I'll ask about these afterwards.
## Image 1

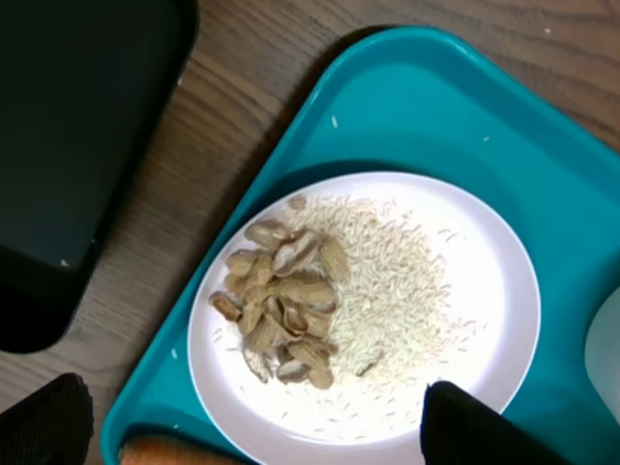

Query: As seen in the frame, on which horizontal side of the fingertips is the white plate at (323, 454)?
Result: right
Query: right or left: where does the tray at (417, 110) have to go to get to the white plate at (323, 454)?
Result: left
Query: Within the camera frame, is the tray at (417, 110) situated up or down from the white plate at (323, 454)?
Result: up
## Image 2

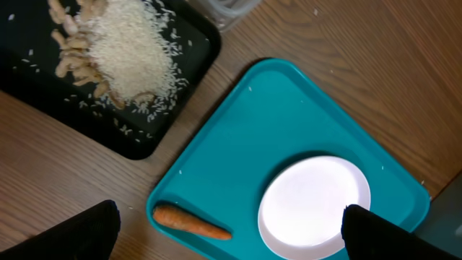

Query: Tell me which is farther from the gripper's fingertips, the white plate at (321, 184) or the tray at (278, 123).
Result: white plate
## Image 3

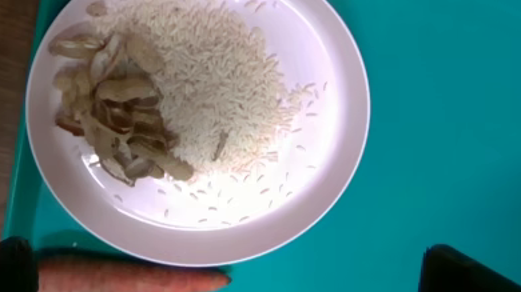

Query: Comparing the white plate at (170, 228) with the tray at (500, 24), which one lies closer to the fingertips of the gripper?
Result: white plate
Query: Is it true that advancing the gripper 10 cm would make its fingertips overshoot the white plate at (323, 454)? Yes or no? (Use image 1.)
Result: No.
